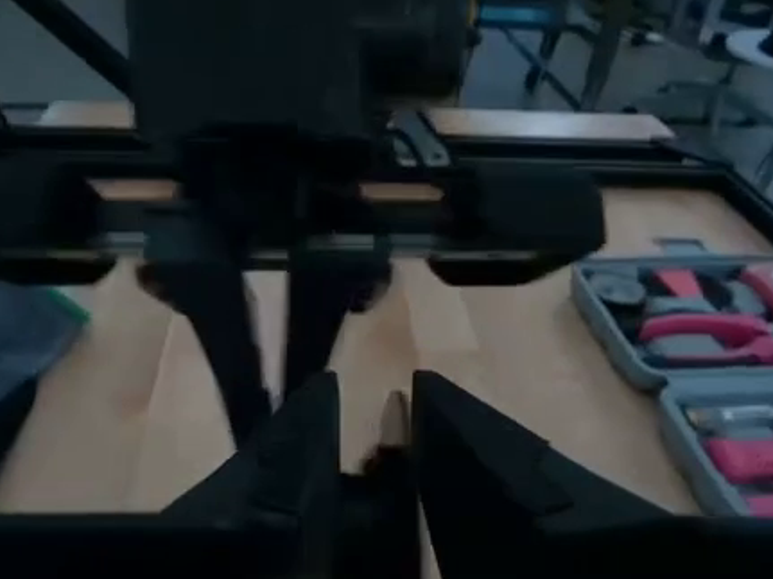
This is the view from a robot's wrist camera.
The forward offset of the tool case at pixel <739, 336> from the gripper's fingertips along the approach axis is 25.6 cm.
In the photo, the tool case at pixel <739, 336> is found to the right of the gripper.
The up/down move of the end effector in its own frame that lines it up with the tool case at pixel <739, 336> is 10.4 cm down.
